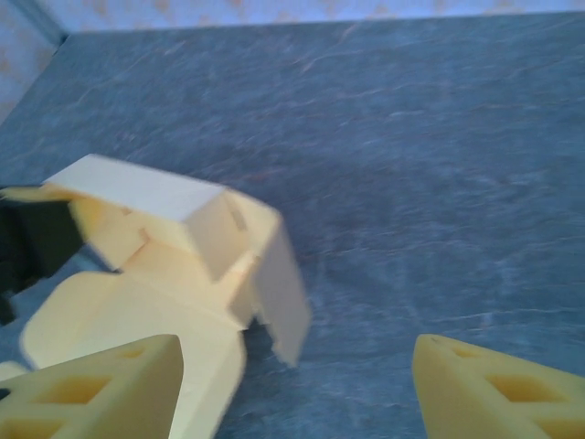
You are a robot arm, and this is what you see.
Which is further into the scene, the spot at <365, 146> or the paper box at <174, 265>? the spot at <365, 146>
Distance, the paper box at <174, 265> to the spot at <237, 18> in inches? 16.3 inches
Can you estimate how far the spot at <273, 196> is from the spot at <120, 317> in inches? 7.0 inches
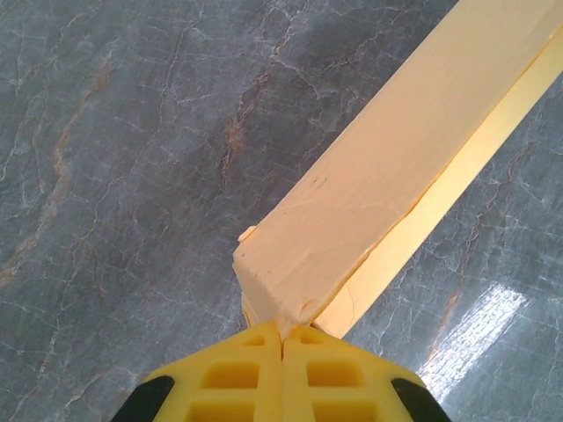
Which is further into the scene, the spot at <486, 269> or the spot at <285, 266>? the spot at <486, 269>
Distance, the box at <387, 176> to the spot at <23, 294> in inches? 8.7 inches
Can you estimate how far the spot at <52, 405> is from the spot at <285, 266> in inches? 7.5 inches
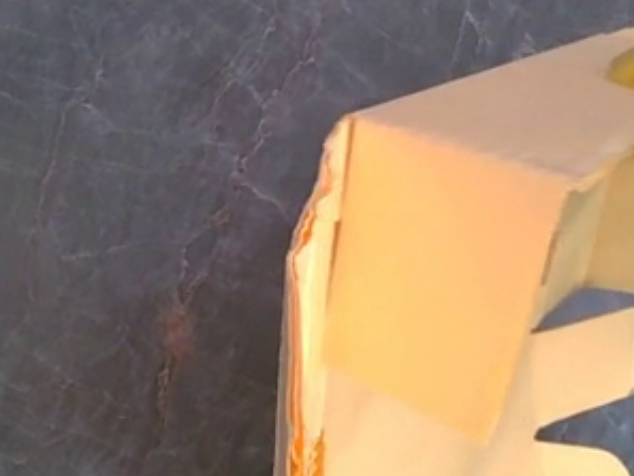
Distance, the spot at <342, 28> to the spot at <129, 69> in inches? 3.7 inches
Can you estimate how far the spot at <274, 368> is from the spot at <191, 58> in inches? 4.6 inches
